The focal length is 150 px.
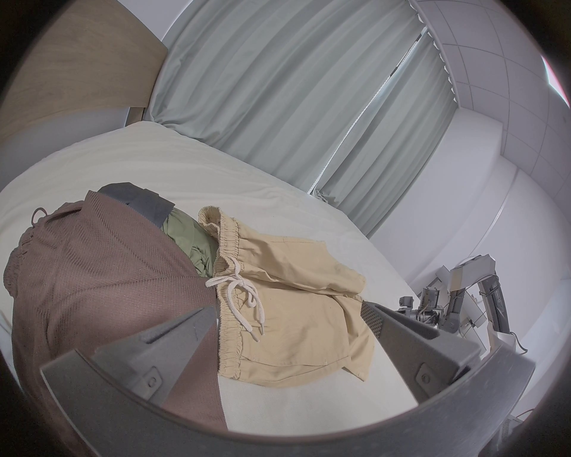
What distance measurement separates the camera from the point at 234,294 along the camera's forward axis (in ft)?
0.677

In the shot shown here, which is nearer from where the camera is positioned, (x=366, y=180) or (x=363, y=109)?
(x=363, y=109)

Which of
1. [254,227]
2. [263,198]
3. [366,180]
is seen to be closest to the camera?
[254,227]

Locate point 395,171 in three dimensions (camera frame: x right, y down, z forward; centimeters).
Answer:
(131.4, -68.0, 153.1)

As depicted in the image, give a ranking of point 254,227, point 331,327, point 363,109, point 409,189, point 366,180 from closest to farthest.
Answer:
point 331,327, point 254,227, point 363,109, point 366,180, point 409,189

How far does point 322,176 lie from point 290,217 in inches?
35.87

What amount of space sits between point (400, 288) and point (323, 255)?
2.169ft

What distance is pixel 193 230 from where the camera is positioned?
236 millimetres

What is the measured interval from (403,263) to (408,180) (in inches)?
45.26

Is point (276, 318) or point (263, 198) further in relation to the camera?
point (263, 198)

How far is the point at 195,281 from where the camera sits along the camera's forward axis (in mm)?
178

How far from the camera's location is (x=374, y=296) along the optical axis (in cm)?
48.8

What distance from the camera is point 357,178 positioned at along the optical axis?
145.5 centimetres

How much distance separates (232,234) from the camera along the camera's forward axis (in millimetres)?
232

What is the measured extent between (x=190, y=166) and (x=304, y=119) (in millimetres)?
907

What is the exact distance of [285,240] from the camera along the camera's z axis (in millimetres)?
458

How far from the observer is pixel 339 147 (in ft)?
4.001

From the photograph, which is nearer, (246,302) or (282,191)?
(246,302)

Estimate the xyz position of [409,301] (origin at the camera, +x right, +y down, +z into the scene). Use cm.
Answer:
(37.6, 22.2, 36.0)

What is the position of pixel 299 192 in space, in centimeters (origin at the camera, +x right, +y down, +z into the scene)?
(11.7, -28.7, 122.3)

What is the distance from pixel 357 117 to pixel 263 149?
0.857m

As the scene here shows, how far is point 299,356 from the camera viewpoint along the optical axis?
0.193 meters

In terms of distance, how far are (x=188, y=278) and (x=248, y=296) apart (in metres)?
0.089
